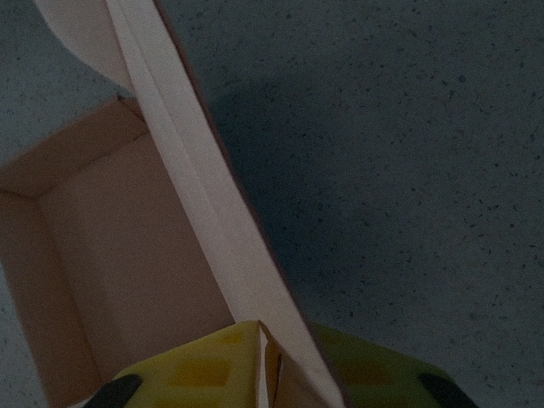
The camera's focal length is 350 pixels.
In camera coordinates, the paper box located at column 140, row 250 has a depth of 22.7 cm.
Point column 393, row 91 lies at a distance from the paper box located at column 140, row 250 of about 18.6 cm.
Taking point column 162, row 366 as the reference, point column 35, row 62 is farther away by 20.1 cm.
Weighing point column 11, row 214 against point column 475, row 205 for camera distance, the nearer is point column 475, row 205.
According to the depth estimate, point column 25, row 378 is 25.2 cm from the camera.
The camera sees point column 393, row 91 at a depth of 20.0 cm.
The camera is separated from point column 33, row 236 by 22.6 cm.
